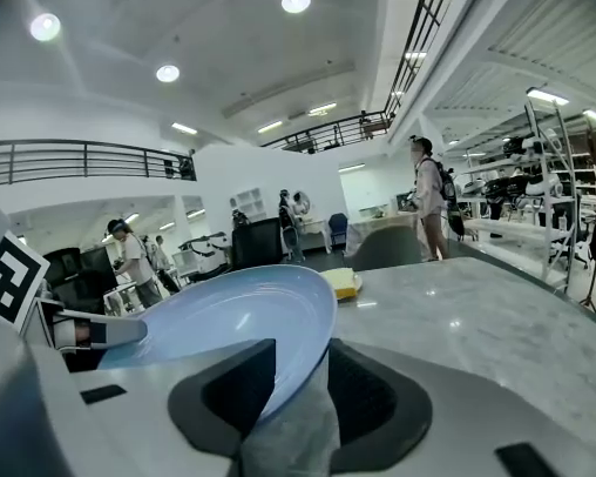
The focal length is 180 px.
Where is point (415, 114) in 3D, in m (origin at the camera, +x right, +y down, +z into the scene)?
(2.176, -2.365, 2.637)

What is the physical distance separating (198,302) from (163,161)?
17.813 ft

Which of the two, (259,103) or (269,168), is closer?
(269,168)

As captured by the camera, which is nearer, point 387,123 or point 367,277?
point 367,277

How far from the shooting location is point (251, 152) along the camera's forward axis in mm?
4177

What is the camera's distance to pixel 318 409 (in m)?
0.128

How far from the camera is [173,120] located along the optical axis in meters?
4.231

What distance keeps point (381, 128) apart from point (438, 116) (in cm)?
261.9

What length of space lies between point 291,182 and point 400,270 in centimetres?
399.8

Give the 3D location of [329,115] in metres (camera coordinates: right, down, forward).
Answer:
(1.378, -5.576, 7.229)

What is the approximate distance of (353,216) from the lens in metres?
6.144

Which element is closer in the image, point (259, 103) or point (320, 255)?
point (320, 255)

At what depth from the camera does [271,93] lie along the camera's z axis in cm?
562.4

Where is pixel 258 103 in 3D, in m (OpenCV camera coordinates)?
(-1.515, -5.236, 6.027)

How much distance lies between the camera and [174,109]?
4.150 m

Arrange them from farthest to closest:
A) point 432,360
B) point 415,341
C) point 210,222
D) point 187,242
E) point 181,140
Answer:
point 181,140 → point 210,222 → point 187,242 → point 415,341 → point 432,360

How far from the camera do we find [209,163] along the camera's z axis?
4.464 meters

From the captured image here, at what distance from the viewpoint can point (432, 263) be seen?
38.3cm

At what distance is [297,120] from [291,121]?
0.892ft

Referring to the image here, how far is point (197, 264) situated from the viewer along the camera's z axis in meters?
3.349

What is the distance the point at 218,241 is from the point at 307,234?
2.266 m

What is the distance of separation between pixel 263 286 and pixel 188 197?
5.431 meters

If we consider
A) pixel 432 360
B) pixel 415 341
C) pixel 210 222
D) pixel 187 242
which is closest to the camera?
pixel 432 360
